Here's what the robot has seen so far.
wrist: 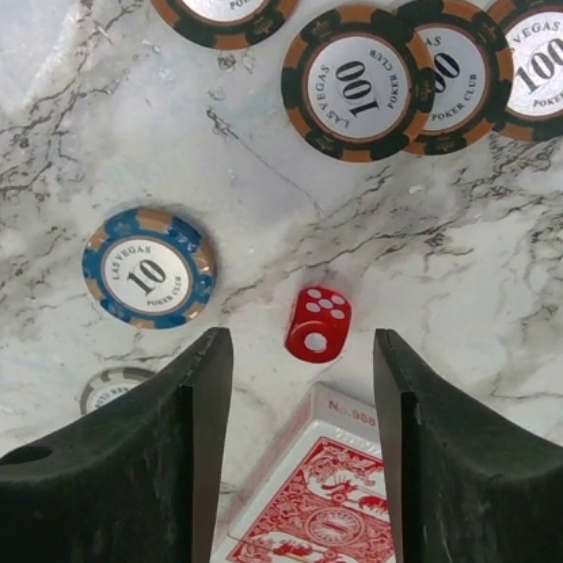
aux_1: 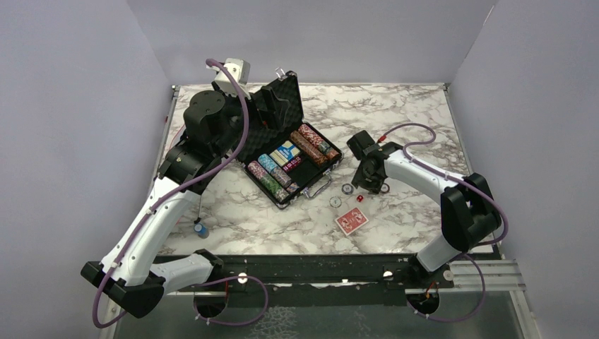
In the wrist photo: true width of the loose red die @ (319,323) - 0.018 m.
